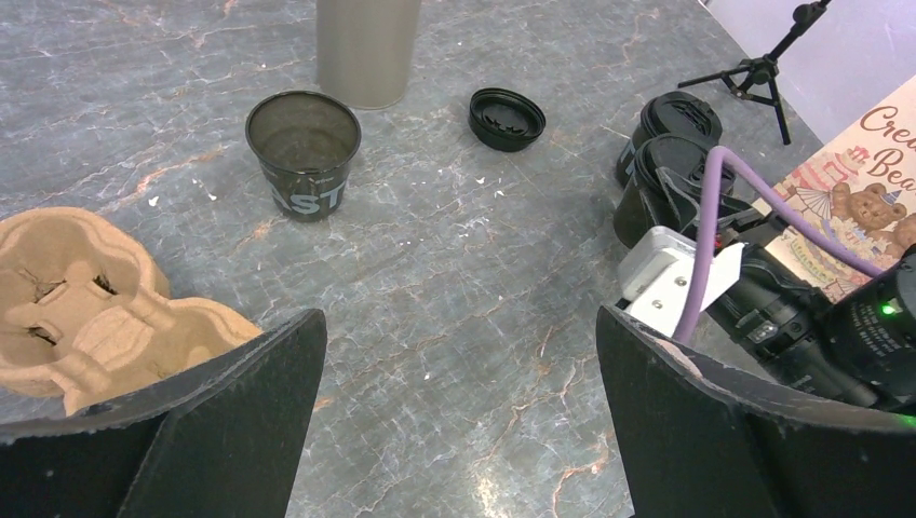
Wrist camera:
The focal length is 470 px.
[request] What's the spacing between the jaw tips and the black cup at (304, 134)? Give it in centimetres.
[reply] 32.2 cm
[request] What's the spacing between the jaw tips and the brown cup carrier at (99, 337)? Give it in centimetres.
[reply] 25.3 cm
